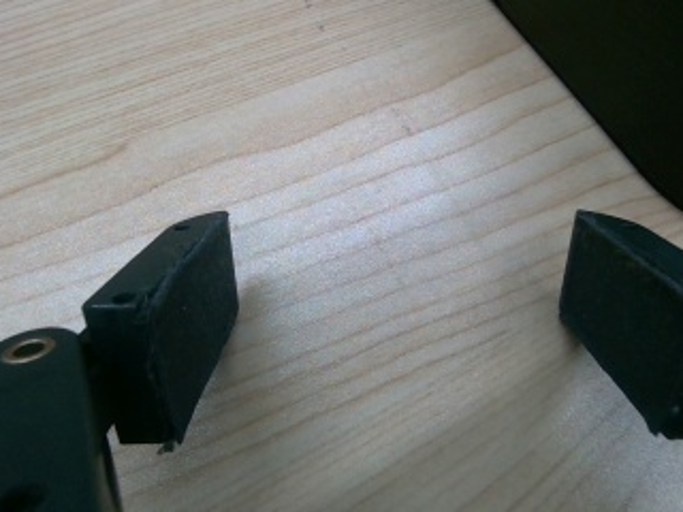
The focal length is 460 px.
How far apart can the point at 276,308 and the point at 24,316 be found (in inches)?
2.18

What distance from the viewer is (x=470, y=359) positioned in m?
0.10

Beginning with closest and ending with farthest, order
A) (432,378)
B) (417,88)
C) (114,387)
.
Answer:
(114,387) → (432,378) → (417,88)

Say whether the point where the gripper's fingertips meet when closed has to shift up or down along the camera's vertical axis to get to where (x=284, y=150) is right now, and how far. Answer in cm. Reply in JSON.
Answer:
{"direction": "up", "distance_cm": 2.3}

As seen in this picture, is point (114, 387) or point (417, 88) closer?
point (114, 387)

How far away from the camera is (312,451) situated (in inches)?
3.58

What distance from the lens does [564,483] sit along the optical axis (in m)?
0.09

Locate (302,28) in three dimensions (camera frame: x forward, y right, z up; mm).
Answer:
(140, -12, 69)

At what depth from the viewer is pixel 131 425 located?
6.9cm

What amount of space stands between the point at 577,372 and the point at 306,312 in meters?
0.06

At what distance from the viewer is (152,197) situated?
0.12 metres

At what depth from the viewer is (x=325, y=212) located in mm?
113

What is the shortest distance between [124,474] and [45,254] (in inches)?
2.14

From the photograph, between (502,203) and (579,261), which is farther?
(502,203)

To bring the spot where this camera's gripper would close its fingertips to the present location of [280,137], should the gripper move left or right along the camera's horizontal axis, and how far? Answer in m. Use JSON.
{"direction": "left", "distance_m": 0.027}

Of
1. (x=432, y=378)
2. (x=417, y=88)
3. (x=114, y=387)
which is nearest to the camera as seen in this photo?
(x=114, y=387)

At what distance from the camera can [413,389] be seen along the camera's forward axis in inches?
3.74

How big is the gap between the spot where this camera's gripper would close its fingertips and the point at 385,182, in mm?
17

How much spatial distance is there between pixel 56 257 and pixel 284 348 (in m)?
0.06

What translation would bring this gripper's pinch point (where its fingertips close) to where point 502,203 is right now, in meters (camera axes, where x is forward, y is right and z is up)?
(0.005, 0.029, 0.008)

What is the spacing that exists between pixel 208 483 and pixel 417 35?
0.424ft

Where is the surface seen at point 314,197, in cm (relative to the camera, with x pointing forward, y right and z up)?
(11.5, -0.6, 1.4)

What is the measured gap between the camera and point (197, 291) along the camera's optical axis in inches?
3.08

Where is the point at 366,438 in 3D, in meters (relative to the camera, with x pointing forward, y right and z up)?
(0.091, 0.005, -0.036)

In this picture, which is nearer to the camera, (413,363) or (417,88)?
(413,363)

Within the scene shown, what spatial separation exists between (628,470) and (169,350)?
8.7cm

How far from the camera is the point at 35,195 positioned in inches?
4.69
